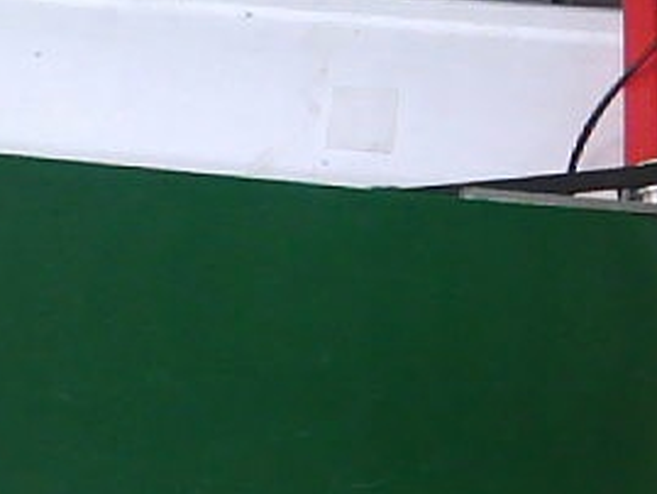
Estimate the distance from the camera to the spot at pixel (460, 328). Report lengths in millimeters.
Approximately 376 mm.
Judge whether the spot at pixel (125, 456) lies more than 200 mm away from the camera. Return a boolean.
true
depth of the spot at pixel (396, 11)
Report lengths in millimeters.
Close to 582 mm.
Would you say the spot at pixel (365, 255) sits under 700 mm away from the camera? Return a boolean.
true
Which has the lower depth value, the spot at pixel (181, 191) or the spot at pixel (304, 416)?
I'd say the spot at pixel (304, 416).
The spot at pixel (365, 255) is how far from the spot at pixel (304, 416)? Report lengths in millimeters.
Close to 65 mm.
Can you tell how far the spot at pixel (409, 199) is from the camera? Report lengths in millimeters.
Around 411 mm.
